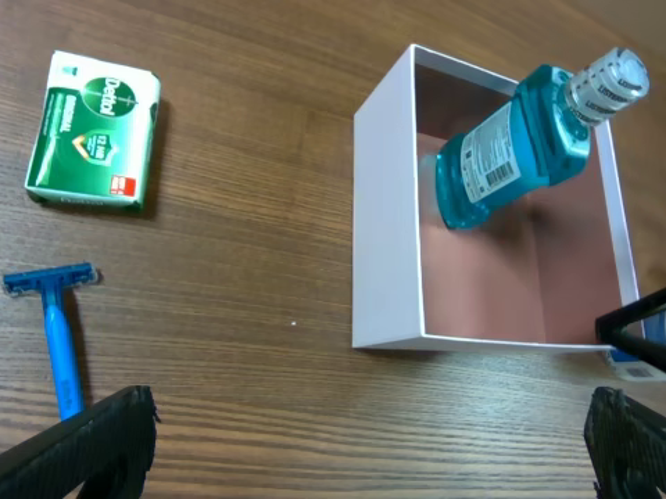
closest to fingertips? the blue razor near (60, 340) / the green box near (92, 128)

blue razor

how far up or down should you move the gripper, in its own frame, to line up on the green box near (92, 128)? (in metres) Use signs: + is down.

-0.023

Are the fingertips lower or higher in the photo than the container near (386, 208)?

lower

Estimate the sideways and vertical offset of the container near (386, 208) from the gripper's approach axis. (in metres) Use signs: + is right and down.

+0.009, +0.032

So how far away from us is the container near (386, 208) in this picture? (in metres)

0.293

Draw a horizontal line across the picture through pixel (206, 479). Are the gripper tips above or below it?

above

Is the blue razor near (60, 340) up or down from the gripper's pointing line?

down

